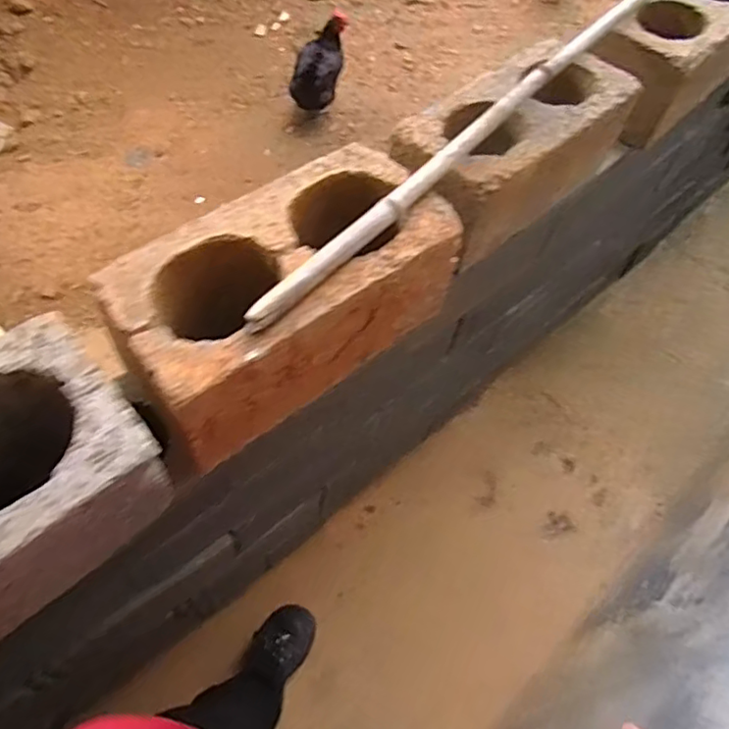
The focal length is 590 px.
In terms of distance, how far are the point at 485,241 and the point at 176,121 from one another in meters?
2.072

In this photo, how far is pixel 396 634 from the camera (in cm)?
135.3

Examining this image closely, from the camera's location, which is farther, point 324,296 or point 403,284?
point 403,284

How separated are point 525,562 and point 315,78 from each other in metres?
1.844

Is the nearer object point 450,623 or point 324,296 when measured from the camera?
point 324,296

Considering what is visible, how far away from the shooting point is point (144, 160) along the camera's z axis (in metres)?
2.301

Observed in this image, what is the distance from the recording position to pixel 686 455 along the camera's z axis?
1651 mm

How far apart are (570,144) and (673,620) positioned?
77.1 cm

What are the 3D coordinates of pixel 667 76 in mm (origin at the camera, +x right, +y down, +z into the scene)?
(438, -424, 884)

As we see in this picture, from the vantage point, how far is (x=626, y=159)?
3.261ft

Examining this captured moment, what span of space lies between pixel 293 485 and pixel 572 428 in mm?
929

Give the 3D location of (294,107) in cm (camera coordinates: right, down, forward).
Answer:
(-31.4, -114.3, 253.4)

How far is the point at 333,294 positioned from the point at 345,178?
0.180 m

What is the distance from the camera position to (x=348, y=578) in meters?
1.400

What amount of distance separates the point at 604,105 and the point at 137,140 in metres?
2.106

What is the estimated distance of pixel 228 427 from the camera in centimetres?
59.4

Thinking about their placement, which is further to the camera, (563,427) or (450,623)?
(563,427)

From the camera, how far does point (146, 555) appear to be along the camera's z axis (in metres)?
0.753

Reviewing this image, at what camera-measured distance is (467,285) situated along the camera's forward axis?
88.9 centimetres

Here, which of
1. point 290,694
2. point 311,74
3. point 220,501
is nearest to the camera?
point 220,501

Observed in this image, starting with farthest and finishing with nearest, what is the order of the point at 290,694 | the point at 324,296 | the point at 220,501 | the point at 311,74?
the point at 311,74
the point at 290,694
the point at 220,501
the point at 324,296

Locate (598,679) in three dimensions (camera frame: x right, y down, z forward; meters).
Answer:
(0.375, 0.510, 1.051)

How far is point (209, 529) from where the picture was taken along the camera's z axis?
0.866m
